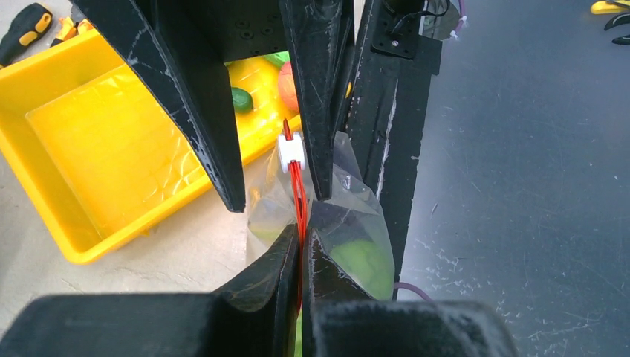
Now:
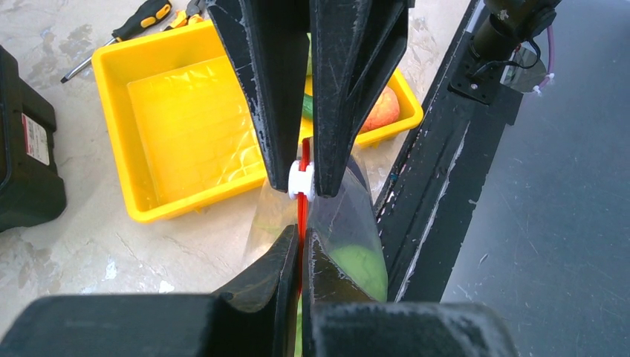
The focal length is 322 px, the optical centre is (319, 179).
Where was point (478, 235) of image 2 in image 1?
[426, 188]
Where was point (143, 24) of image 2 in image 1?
[22, 41]
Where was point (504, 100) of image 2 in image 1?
[425, 52]
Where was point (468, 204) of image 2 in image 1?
[411, 161]
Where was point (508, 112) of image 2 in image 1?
[431, 63]
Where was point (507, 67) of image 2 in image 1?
[423, 17]
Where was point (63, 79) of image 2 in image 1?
out of view
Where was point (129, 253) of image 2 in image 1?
hidden
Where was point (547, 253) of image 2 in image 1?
[488, 189]
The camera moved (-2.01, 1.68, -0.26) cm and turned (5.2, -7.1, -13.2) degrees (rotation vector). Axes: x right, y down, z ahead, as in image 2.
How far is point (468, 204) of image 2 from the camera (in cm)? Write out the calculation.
Same point in image 1: (411, 161)
Lens distortion: small
Without the rotation = (411, 161) rotated by (-5.2, 7.1, 13.2) degrees = (454, 217)
Shift in x = 454 - 468 = -14 px
Pixels from centre = 454 - 319 = 135 px
Depth = (focal length × move right - pixels from centre × move ahead) / shift = (322 × (-2.01) - 135 × (-0.26)) / (-14) = (-647.22 - (-35.1)) / (-14) = -612.12 / (-14) = 43.7 cm
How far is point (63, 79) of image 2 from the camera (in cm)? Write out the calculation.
Same point in image 1: out of view, so can't triangulate
Depth by eye ≈ 45.9 cm
